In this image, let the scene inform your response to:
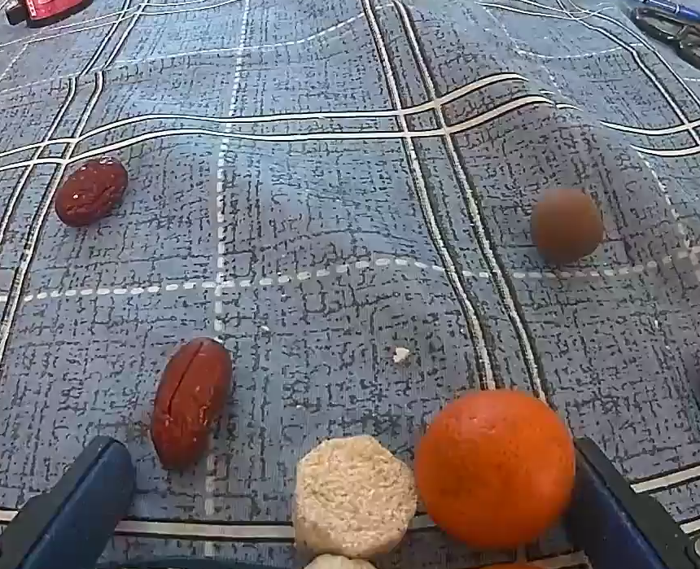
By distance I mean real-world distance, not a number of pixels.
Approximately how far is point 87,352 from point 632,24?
37.4 centimetres

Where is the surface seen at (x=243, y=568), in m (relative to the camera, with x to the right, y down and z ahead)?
(-0.023, 0.062, 0.095)

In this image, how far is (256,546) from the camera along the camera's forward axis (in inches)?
3.87

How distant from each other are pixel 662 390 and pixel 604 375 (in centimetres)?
1.9

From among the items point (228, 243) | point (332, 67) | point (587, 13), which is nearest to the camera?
point (228, 243)

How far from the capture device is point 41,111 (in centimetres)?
20.5

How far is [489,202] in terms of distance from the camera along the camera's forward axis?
166 mm

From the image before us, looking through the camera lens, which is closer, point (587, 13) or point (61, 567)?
point (61, 567)

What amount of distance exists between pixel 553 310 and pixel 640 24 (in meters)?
0.293

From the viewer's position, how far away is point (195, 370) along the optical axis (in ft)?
0.366

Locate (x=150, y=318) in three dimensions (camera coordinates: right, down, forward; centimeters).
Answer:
(-5.6, 0.9, 13.4)

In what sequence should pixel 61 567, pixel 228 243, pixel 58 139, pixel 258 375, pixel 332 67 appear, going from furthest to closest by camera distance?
pixel 332 67 → pixel 58 139 → pixel 228 243 → pixel 258 375 → pixel 61 567

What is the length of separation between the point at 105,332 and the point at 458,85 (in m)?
0.160

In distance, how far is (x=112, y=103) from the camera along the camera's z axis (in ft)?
0.666

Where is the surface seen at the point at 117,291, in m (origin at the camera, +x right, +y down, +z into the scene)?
(-0.070, 0.002, 0.140)

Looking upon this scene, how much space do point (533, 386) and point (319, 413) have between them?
5.5 centimetres

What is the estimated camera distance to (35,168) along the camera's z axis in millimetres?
176

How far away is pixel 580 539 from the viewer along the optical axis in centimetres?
8.8

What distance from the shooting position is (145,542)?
0.318 ft

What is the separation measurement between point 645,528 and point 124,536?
108 millimetres

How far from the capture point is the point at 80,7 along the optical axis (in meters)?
0.294

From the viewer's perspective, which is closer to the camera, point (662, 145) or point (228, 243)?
point (228, 243)
